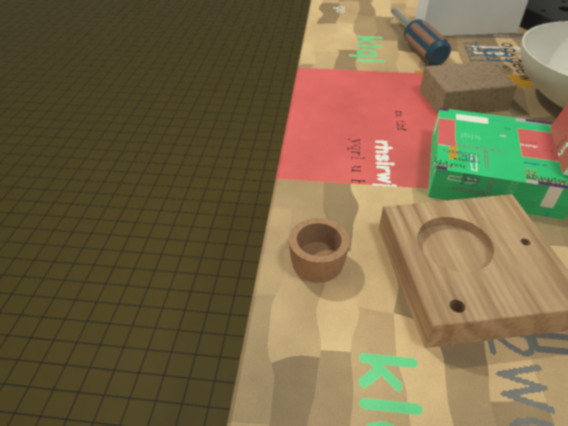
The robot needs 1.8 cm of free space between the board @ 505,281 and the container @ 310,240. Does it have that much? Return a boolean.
True

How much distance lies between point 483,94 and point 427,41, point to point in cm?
9.5 cm

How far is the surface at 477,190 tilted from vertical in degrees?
0°

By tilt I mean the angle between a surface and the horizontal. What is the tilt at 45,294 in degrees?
0°

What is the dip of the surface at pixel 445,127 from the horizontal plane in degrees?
0°

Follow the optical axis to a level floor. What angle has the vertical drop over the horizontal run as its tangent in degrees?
44°

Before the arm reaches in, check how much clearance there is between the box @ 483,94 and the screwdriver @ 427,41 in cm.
3.8 cm

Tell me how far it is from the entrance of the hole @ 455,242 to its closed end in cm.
0.7 cm

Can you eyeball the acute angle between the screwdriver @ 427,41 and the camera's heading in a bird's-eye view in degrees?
12°

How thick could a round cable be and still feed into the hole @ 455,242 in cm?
4.0 cm

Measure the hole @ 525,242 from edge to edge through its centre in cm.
0.5 cm

